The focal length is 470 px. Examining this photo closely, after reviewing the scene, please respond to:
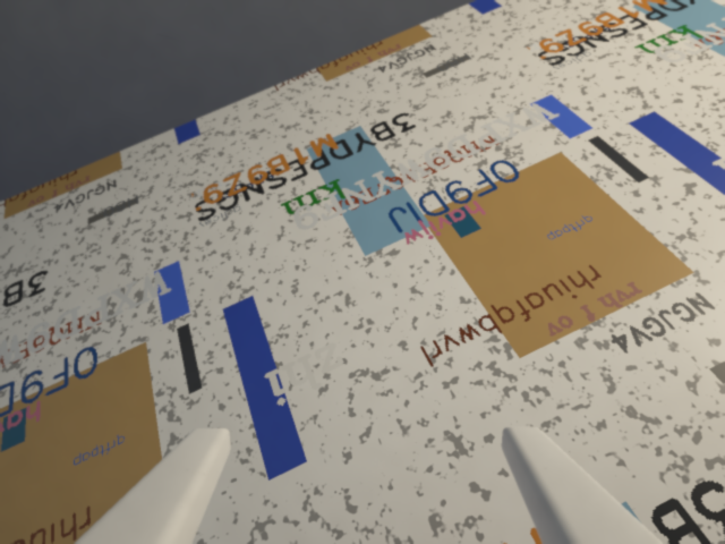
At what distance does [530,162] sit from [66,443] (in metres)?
0.282

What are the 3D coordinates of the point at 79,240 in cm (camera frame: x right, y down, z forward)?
(-18.4, -2.0, 30.5)

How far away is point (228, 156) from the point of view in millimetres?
324

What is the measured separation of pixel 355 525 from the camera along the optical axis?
0.180m

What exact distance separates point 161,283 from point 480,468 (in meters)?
0.197

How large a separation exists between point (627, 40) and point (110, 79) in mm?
444

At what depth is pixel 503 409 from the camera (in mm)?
194

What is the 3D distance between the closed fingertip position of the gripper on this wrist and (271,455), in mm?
113

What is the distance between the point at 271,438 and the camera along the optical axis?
20.6 centimetres

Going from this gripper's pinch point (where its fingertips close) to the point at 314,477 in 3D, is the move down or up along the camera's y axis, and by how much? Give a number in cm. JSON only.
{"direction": "down", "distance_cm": 4.7}

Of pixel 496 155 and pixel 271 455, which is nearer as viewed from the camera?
pixel 271 455

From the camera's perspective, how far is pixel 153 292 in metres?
0.267

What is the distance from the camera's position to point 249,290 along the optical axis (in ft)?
0.836

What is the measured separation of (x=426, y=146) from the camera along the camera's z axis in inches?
11.48

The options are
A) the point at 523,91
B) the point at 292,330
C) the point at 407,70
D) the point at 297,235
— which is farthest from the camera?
the point at 407,70

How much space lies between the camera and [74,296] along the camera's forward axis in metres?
0.278

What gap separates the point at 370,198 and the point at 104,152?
1.215ft

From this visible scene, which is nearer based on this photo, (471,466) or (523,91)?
(471,466)

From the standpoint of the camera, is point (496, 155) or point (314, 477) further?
point (496, 155)

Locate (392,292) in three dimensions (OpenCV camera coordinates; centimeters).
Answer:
(1.5, 1.1, 23.6)

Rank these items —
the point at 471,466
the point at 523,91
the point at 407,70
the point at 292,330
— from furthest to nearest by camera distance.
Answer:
the point at 407,70 → the point at 523,91 → the point at 292,330 → the point at 471,466

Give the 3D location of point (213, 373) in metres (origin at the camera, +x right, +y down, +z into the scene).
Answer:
(-0.073, 0.050, 0.230)

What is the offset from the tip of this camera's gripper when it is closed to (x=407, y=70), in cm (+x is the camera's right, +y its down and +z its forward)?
(3.2, -18.4, 23.5)

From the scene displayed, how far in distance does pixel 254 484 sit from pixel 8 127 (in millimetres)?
448

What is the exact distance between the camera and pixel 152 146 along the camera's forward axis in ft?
1.144

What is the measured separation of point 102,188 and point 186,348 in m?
0.163

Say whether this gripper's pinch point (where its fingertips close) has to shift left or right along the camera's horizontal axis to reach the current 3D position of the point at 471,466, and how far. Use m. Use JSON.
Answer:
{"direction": "right", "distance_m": 0.042}
